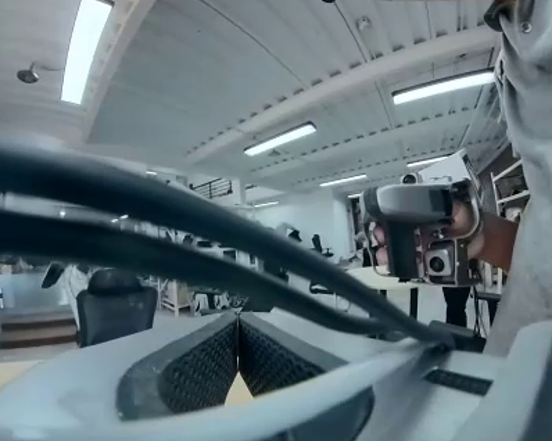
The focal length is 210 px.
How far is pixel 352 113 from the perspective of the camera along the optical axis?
2919 millimetres

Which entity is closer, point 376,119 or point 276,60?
point 276,60

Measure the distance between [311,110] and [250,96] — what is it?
93.6 centimetres

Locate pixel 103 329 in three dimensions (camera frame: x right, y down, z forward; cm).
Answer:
(-97.7, 66.9, 89.9)

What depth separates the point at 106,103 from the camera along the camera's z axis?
1.804 metres

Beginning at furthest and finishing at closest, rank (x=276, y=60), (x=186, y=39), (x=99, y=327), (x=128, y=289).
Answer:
(x=276, y=60) > (x=186, y=39) > (x=128, y=289) > (x=99, y=327)

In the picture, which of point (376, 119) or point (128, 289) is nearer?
point (128, 289)

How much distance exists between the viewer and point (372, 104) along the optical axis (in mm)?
2714

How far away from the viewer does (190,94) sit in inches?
82.40

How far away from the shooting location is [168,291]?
301.6 centimetres

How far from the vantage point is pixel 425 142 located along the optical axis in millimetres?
3969

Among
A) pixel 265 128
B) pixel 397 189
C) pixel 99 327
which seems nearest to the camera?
pixel 397 189

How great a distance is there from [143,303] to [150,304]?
47mm

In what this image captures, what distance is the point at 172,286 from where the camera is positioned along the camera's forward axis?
9.655 ft

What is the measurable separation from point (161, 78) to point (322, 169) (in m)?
3.619

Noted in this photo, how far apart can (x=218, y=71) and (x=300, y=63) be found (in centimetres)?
85.7

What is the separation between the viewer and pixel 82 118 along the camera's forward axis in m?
1.891

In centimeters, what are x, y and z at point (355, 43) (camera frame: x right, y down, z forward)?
(84.7, -167.6, 164.4)

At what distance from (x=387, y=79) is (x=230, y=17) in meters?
1.948

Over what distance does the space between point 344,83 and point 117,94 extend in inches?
103.16

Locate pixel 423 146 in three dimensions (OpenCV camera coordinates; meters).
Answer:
(3.279, -1.551, 4.120)

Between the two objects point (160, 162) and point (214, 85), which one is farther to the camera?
point (160, 162)

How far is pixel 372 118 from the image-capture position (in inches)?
122.05
